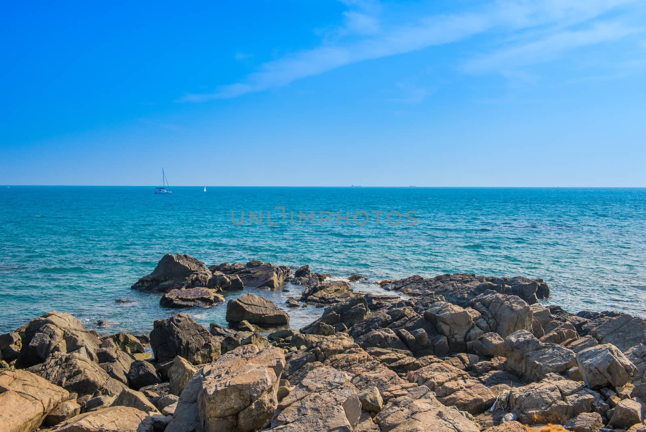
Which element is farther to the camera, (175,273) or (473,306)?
(175,273)

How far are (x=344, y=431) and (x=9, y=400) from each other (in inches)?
347

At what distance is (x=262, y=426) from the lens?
986 cm

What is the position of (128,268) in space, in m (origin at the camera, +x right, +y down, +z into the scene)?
(-18.45, 4.95, 40.56)

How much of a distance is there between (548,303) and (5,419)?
29989 millimetres

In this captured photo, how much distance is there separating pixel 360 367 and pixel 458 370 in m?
3.24

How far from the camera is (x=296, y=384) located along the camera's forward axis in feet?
43.8

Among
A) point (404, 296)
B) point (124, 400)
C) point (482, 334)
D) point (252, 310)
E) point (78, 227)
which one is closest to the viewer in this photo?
point (124, 400)

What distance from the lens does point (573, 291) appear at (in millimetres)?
32438

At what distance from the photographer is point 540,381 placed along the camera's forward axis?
1305 cm

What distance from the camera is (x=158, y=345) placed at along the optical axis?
1998 cm

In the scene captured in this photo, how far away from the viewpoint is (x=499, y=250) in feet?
164

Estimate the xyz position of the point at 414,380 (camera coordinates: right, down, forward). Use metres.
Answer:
(2.85, 5.13, 13.42)

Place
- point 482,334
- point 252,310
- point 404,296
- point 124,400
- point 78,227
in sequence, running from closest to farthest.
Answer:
point 124,400 < point 482,334 < point 252,310 < point 404,296 < point 78,227

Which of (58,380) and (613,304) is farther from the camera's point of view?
(613,304)

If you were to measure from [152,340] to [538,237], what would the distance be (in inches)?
2149

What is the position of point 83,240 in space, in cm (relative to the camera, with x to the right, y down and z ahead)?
(-3139, 320, 5609)

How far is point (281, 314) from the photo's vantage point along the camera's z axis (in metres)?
26.2

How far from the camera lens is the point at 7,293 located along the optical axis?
3042 centimetres

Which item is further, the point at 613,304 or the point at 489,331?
the point at 613,304

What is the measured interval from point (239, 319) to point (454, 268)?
875 inches

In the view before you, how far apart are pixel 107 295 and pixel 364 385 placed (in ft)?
84.8

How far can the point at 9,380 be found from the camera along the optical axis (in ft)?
39.5
